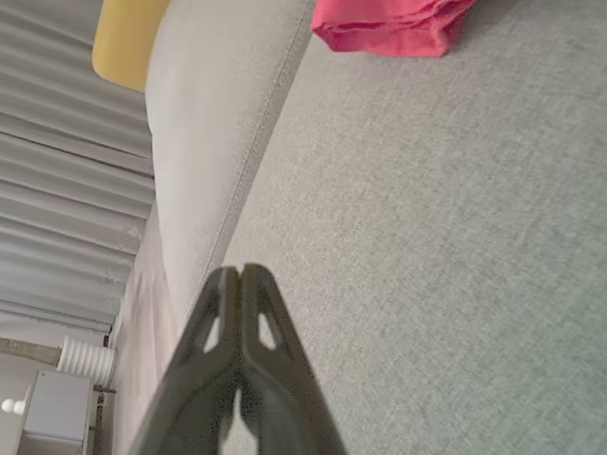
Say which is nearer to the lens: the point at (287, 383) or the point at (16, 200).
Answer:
In the depth comparison of the point at (287, 383) and the point at (16, 200), the closer one is the point at (287, 383).
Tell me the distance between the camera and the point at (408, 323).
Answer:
The image puts the point at (408, 323) at a depth of 19 cm.
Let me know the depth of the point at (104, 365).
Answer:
The z-distance from the camera to the point at (104, 365) is 332 cm.
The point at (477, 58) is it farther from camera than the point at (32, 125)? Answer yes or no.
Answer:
no
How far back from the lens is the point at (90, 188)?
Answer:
The distance between the lens and the point at (90, 188) is 365 cm.
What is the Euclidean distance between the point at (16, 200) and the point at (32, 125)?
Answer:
The 3D distance between the point at (16, 200) and the point at (32, 125) comes to 56 cm.
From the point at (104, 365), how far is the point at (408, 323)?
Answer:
distance from the point at (104, 365) to the point at (408, 323) is roughly 351 cm
